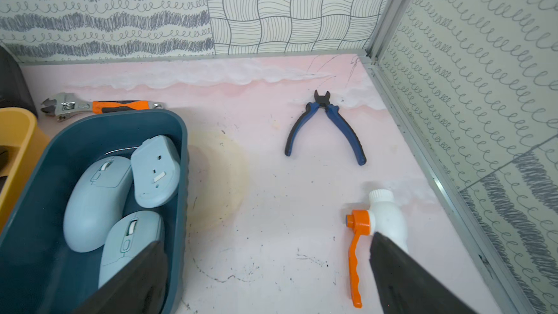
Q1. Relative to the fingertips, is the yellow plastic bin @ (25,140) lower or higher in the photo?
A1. higher

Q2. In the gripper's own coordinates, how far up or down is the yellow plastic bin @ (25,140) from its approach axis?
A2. down 39 millimeters

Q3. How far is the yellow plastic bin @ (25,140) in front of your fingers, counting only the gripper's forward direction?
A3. 162 millimeters

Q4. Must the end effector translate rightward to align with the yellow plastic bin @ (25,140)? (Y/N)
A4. N

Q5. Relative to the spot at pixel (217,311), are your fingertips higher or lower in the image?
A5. higher

